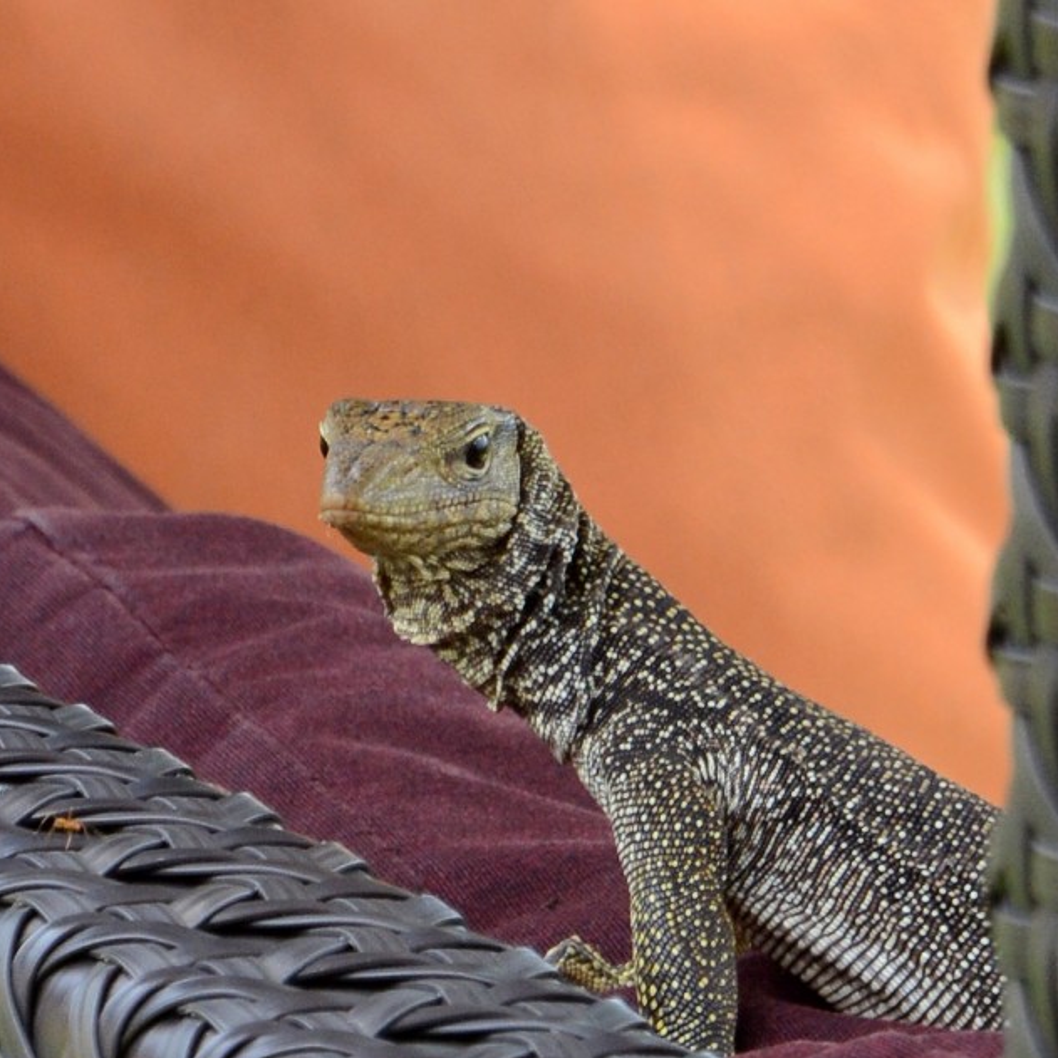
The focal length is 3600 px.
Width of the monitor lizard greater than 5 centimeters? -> Yes
